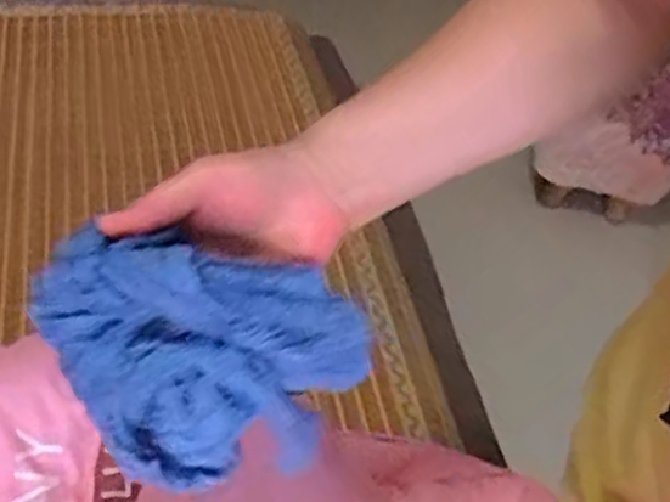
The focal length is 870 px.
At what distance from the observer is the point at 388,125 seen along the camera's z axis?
1.513 ft

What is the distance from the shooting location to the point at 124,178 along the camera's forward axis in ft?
3.44

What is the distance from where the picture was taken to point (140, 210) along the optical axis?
43.5 centimetres

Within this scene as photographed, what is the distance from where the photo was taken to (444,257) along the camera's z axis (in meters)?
0.83

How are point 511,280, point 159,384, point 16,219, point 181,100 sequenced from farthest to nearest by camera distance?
point 181,100, point 16,219, point 511,280, point 159,384

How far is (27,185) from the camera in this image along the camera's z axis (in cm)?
99.4

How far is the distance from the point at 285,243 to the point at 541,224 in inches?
16.89

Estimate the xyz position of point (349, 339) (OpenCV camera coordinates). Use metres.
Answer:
(0.007, 0.047, 0.468)

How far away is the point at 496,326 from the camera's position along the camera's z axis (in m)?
0.83

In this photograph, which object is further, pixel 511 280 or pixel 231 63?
pixel 231 63

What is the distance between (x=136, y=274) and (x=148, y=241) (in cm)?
2.7

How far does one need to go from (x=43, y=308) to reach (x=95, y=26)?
2.887 ft

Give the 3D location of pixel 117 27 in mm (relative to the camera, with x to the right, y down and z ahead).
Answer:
(-314, -323, 1233)

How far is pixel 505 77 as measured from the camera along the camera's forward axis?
1.486 feet

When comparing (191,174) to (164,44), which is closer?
(191,174)

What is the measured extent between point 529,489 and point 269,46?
2.497ft

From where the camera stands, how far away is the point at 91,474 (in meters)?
0.65

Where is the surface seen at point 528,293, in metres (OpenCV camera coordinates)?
(0.179, 0.039, 0.834)

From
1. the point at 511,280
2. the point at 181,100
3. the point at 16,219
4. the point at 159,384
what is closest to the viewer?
the point at 159,384

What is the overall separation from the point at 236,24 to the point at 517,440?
2.457 feet

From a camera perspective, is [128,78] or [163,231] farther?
[128,78]

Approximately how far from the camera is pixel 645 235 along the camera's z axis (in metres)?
0.84

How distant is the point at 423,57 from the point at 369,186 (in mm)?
74
